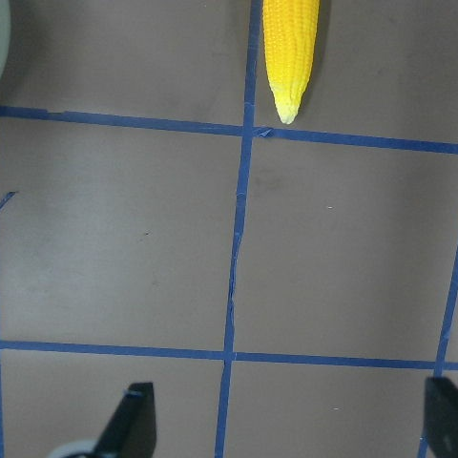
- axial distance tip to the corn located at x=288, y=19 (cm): 23.5
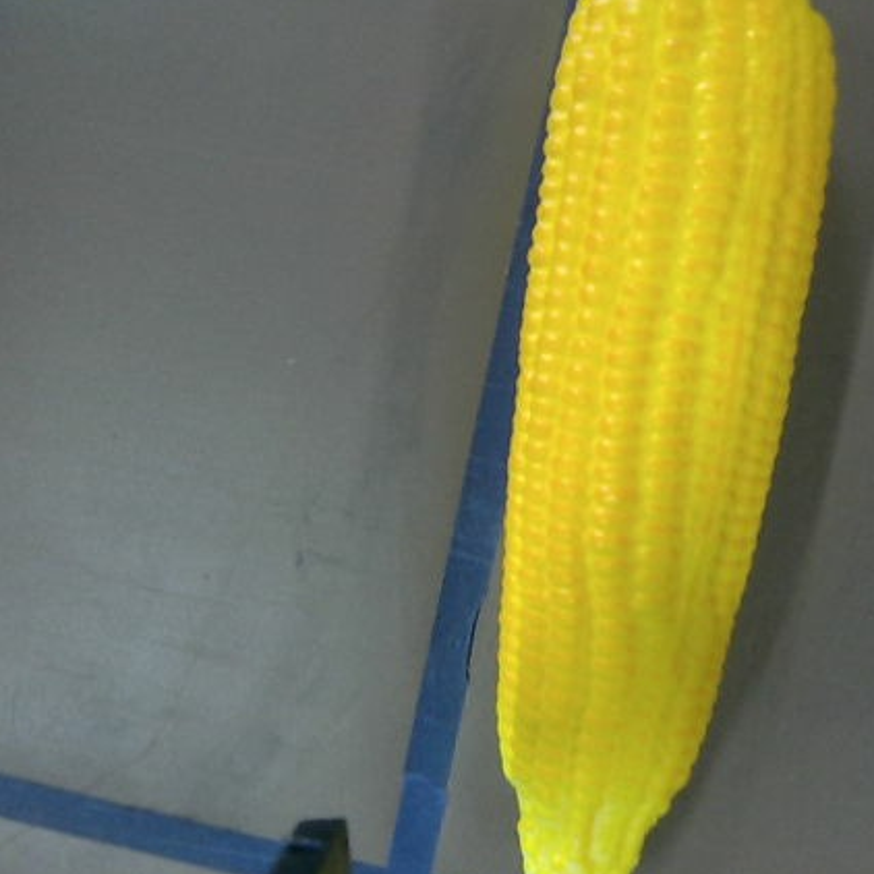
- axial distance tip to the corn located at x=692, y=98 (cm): 0.8
